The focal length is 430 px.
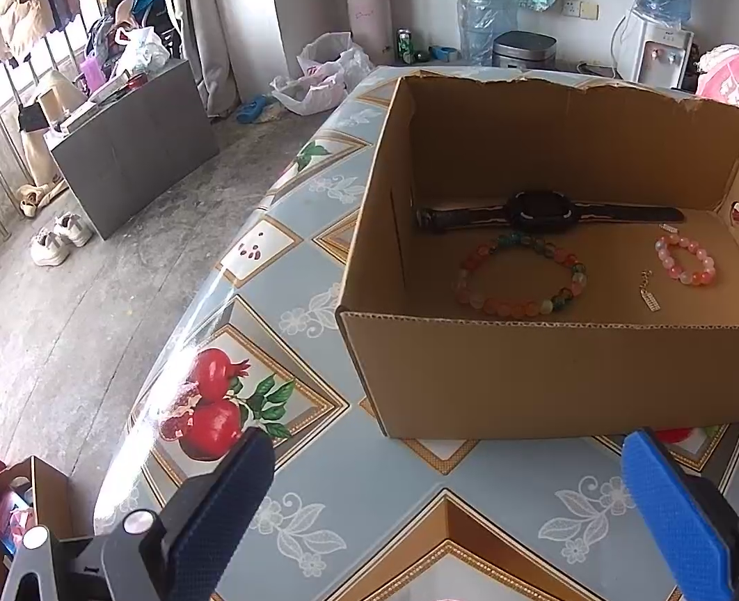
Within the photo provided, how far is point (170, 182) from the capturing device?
1.344m

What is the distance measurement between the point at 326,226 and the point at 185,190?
1174 mm

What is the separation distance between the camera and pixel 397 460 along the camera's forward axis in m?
0.216

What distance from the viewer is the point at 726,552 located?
0.145 ft

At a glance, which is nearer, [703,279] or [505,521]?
[505,521]

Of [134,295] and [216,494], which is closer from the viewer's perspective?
[216,494]

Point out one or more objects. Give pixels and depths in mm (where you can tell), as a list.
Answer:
- table (305, 294): 303 mm
- open cardboard box (612, 377): 149 mm
- grey cabinet (131, 147): 1165 mm
- black watch (542, 212): 294 mm
- small pink bead bracelet (686, 260)
- large multicoloured bead bracelet (521, 283)

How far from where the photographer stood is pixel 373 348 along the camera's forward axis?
0.154 meters

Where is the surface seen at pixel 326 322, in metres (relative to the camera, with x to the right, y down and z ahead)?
(-0.029, 0.014, 0.284)

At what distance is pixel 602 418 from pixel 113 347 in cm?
107.3

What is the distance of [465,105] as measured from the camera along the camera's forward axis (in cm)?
27.3

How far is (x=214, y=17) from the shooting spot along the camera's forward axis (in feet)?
4.451

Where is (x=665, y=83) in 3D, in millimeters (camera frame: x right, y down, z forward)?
(1240, -989, 1363)

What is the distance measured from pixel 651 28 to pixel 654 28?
0.013 meters

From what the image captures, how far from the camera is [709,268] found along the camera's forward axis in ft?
0.796

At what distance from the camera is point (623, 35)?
1.387m

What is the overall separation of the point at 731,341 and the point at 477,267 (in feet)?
0.596

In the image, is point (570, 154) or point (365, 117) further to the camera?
point (365, 117)
